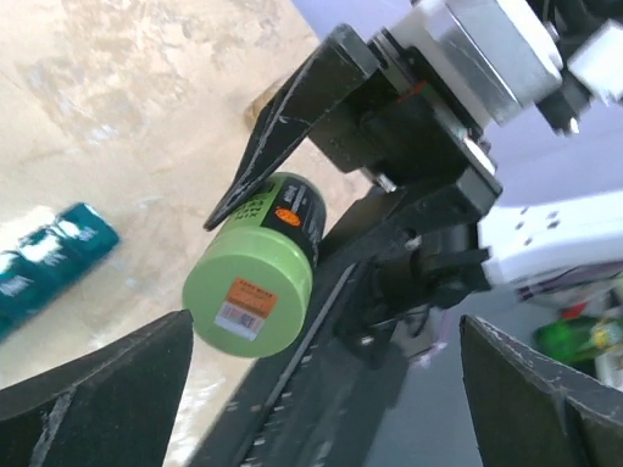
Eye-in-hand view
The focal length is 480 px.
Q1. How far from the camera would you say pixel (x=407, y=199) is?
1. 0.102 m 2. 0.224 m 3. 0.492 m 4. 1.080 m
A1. 2.

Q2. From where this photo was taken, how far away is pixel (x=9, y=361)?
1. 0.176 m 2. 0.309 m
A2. 2.

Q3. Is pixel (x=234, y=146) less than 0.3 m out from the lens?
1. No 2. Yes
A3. 1.

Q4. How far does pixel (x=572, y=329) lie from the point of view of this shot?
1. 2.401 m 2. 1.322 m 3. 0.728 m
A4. 3.

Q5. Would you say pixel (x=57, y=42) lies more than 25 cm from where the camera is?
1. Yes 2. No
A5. 1.

